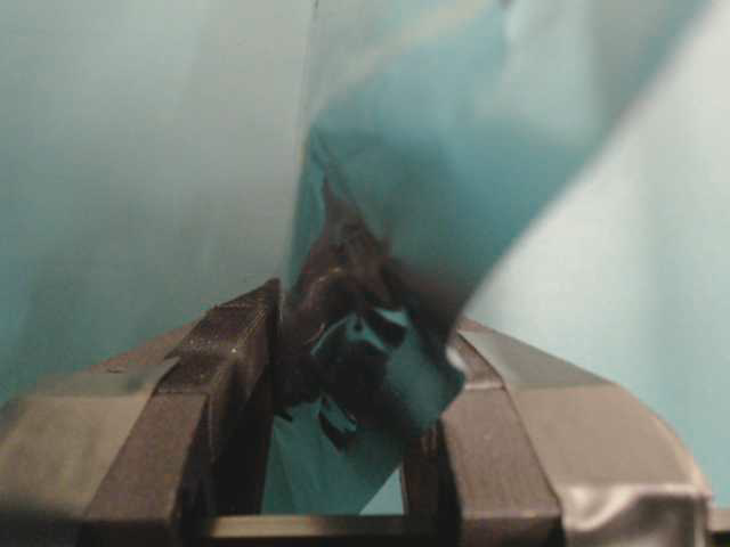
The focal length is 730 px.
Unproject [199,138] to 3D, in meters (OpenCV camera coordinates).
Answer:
(-0.033, -0.028, 0.156)

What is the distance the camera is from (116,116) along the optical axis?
0.16 m

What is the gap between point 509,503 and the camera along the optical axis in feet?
0.21

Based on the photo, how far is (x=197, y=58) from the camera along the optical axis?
0.17m

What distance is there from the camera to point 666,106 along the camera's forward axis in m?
0.18

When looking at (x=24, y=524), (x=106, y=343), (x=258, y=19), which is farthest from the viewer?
(x=258, y=19)

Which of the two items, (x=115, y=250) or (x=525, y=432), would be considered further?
(x=115, y=250)

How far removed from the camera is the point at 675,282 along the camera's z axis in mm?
156

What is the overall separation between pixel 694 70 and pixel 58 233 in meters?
0.16

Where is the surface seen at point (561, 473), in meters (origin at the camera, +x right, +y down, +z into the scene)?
(0.020, 0.019, 0.068)

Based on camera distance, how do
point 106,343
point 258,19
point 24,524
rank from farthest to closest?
1. point 258,19
2. point 106,343
3. point 24,524

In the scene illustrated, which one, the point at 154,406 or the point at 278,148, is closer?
the point at 154,406

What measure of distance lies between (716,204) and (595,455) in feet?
0.39

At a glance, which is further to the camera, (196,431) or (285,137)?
(285,137)

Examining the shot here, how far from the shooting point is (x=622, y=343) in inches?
5.81

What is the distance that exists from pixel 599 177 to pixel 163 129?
98 mm

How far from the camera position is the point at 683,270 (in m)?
0.16

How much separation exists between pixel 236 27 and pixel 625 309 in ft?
0.35

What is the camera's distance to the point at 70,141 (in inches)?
5.98

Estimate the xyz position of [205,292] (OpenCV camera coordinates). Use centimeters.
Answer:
(-2.8, 0.5, 14.1)

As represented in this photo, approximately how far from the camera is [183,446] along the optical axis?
0.07m

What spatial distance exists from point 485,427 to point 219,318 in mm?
50

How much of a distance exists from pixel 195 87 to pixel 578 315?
3.80 inches
